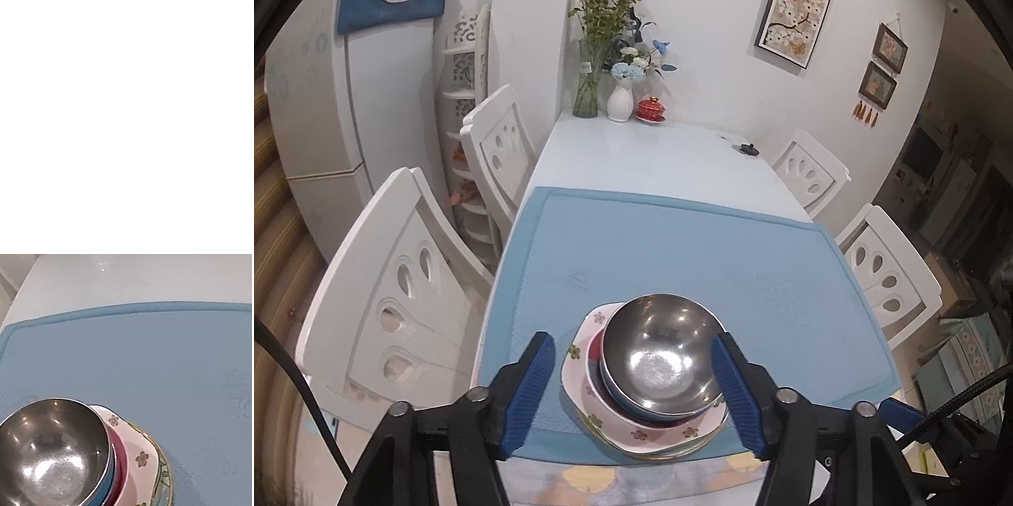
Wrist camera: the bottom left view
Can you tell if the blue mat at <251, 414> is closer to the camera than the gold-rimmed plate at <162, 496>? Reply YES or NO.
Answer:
NO
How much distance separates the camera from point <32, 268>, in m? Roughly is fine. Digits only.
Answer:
0.83
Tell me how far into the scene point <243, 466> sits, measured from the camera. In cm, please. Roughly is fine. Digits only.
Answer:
32
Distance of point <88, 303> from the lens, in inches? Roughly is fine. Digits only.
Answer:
25
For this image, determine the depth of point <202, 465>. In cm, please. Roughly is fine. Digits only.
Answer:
33
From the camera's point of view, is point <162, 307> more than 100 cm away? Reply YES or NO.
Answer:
NO
